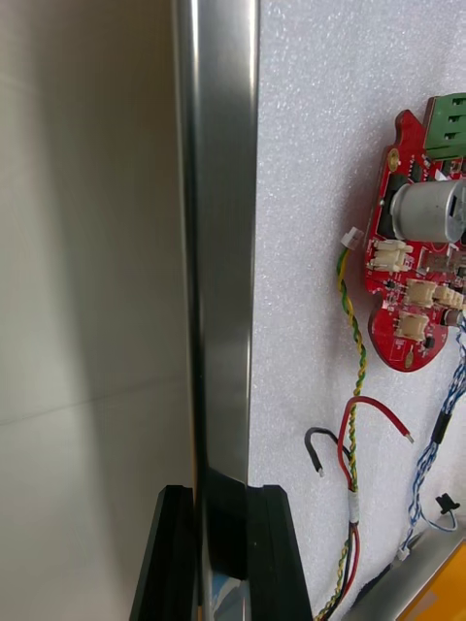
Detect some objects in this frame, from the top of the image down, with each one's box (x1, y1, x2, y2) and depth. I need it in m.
- red black wire: [305, 396, 414, 620], 0.264 m
- yellow green twisted cable: [316, 540, 350, 621], 0.271 m

